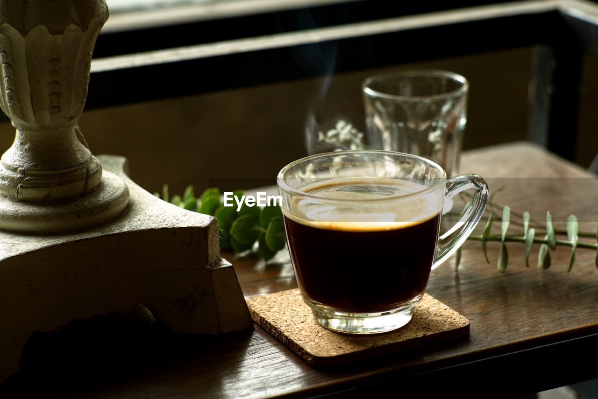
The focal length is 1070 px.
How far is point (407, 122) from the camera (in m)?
0.762
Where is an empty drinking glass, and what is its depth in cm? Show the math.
Position in the image: (417, 114)
Opposite edges: (363, 93), (461, 132)
Span in the image = √((461 − 363)² + (132 − 93)²) = 105 px
Real span ≈ 7.6 cm
Distance = focal length × real span ÷ span in the image = 1070 × 7.6 ÷ 105 = 77.4 cm
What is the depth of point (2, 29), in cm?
52.0
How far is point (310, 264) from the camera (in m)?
0.544
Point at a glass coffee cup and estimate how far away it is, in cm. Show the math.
Position in the image: (370, 233)
Opposite edges: (302, 294), (444, 170)
Span in the image = √((444 − 302)² + (294 − 170)²) = 189 px
Real span ≈ 9.5 cm
Distance = focal length × real span ÷ span in the image = 1070 × 9.5 ÷ 189 = 53.8 cm
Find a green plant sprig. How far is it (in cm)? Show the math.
Position in the image: (236, 220)
Opposite edges: (162, 188), (284, 242)
Span in the image = √((284 − 162)² + (242 − 188)²) = 133 px
Real span ≈ 8.5 cm
Distance = focal length × real span ÷ span in the image = 1070 × 8.5 ÷ 133 = 68.4 cm
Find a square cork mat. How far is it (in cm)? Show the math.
Position in the image: (349, 346)
Opposite edges: (252, 317), (467, 333)
Span in the image = √((467 − 252)² + (333 − 317)²) = 216 px
Real span ≈ 11.2 cm
Distance = focal length × real span ÷ span in the image = 1070 × 11.2 ÷ 216 = 55.5 cm
